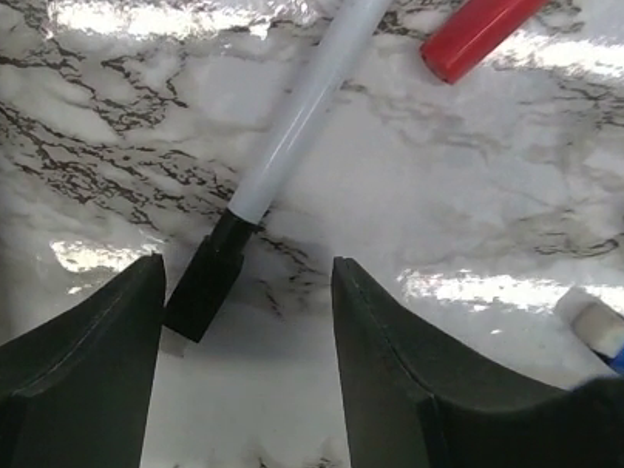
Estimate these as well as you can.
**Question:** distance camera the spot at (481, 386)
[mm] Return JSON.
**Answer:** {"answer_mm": 75}

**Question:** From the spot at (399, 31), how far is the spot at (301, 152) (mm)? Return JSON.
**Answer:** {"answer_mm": 38}

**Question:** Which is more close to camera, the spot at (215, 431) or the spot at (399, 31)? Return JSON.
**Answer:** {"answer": "spot at (399, 31)"}

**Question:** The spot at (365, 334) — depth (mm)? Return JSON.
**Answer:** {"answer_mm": 99}

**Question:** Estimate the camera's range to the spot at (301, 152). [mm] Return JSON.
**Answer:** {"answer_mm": 152}

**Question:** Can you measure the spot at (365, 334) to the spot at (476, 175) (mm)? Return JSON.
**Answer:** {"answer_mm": 73}

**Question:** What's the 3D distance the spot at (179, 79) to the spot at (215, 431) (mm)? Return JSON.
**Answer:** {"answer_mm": 98}

